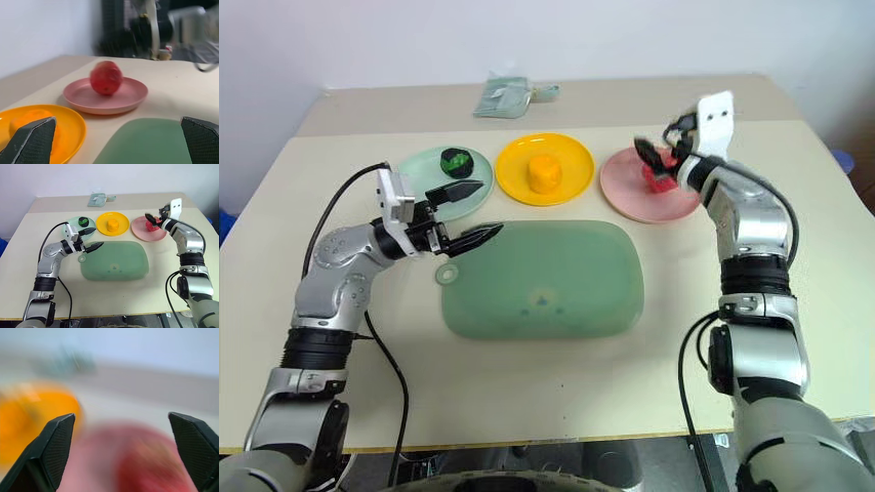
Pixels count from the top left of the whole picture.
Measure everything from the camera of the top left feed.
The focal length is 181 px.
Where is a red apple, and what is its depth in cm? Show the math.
Location: (106, 77)
Edges: (96, 92), (116, 64)
Span in pixels = sqrt((116 - 96)^2 + (92 - 64)^2) = 34 px
Actual span ≈ 7.7 cm
Depth = focal length * actual span / span in pixels = 181 * 7.7 / 34 = 41.0 cm
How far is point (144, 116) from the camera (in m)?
0.347
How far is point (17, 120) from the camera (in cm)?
25.0
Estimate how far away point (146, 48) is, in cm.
31.2
